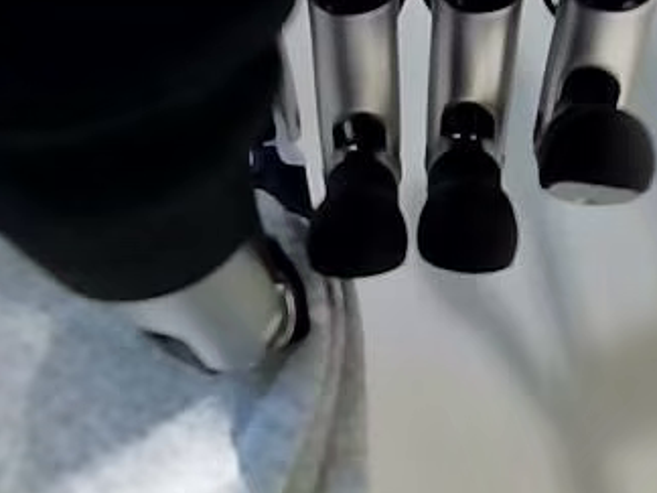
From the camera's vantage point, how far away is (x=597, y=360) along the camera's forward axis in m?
0.39

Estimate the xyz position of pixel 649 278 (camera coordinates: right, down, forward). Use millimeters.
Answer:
(198, 20, 372)

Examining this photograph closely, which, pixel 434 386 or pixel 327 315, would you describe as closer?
pixel 327 315

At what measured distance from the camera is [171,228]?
93 mm

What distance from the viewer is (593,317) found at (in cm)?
39.1

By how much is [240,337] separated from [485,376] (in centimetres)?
33.8

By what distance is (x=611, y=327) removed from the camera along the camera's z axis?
1.261 feet

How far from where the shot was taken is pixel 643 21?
0.401ft

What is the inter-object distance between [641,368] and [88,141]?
0.38 m

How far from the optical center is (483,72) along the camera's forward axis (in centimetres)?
13.8

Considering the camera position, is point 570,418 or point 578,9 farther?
point 570,418

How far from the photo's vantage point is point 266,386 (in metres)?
0.15

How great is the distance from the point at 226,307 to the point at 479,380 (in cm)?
35.1

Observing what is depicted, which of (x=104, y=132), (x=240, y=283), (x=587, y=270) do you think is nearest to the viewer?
(x=104, y=132)

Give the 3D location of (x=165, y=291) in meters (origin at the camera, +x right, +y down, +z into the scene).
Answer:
(-0.026, 0.007, 0.107)

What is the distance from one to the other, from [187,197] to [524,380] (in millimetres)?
371

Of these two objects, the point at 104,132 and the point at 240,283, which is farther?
the point at 240,283

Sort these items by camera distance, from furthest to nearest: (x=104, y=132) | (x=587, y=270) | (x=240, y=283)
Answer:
1. (x=587, y=270)
2. (x=240, y=283)
3. (x=104, y=132)

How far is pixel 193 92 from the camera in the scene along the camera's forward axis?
7.6cm

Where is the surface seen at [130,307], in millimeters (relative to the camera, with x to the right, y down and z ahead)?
(-33, 10, 113)

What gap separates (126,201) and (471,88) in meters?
0.08

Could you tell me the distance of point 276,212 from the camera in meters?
0.15

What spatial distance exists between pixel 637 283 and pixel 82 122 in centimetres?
37.4
